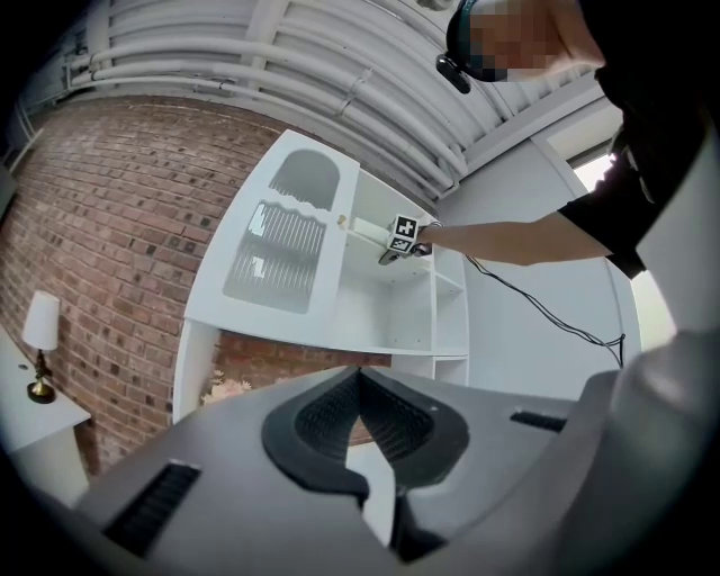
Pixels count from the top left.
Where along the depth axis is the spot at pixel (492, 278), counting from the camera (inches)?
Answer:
About 39.5 inches
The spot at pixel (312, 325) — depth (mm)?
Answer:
About 357 millimetres
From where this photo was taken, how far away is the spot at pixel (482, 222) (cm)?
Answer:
About 114.2 centimetres
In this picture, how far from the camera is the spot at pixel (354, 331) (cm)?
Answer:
About 69.3 centimetres
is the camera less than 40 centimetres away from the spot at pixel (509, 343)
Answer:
No
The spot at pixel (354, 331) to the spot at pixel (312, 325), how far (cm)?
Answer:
About 36.1 centimetres
